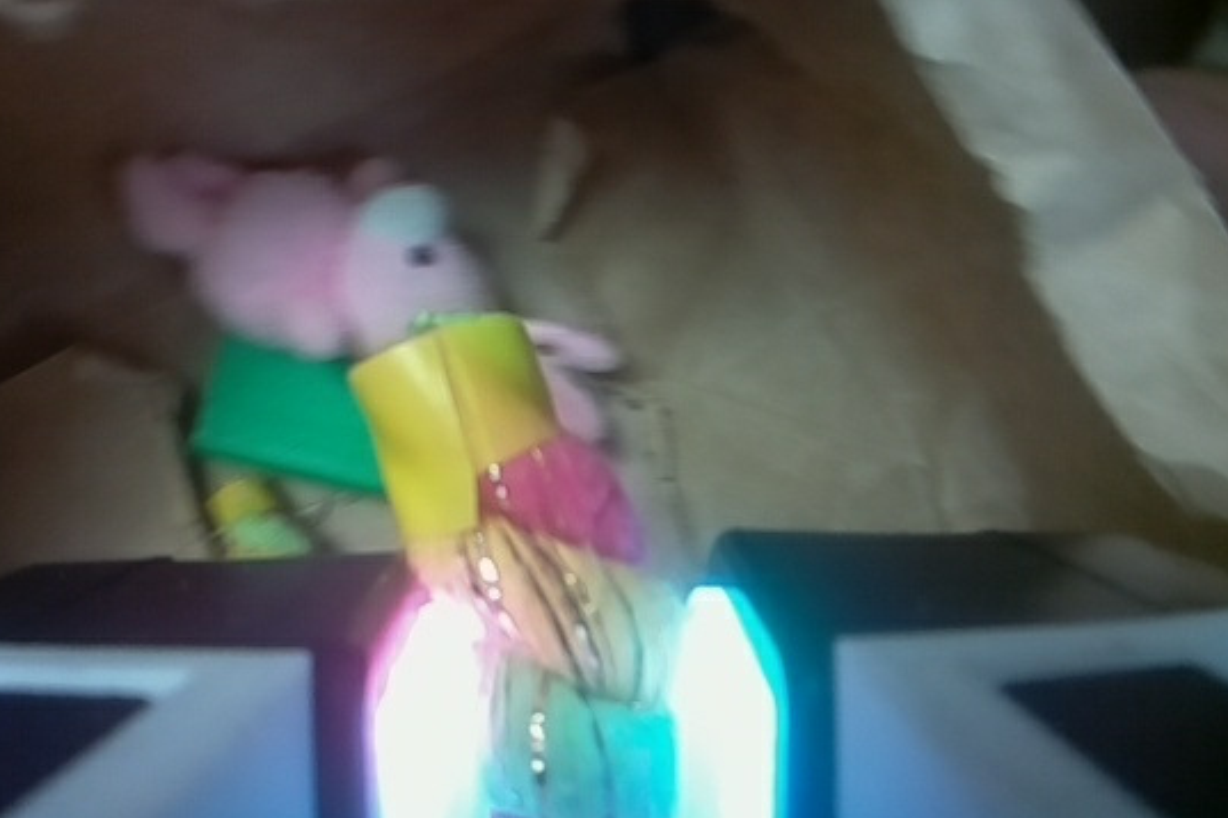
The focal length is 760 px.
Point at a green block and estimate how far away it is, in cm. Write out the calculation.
Location: (282, 416)
Edges: (285, 474), (309, 362)
Apparent size = √((309 - 285)² + (474 - 362)²) = 115 px
Actual size ≈ 2.7 cm
Distance = focal length · actual size / apparent size = 760 · 2.7 / 115 = 17.8 cm
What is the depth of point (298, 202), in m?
0.191
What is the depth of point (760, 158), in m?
0.213
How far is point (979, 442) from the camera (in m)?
0.181
